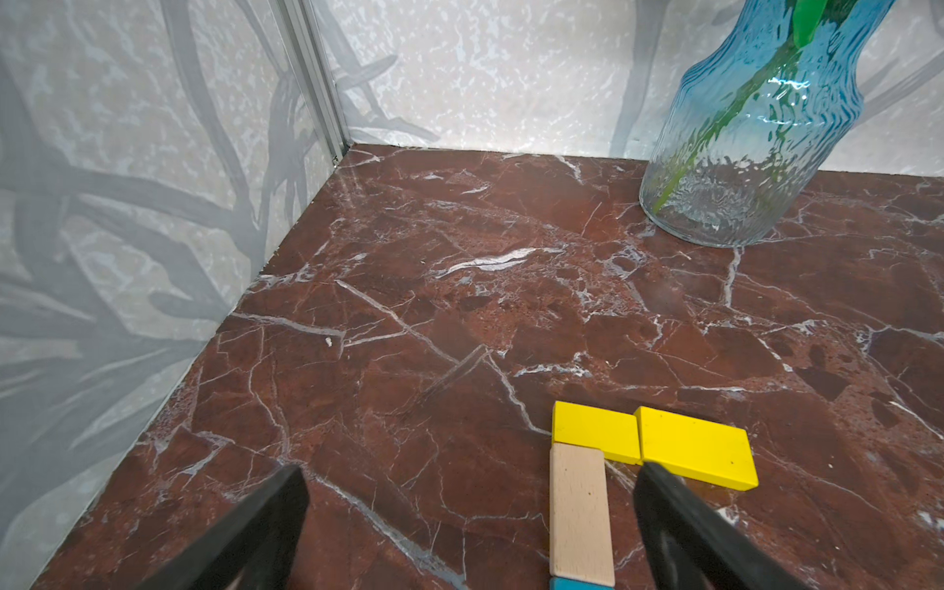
- fingertip-to-tan block seen at (579, 510) distance: 12 centimeters
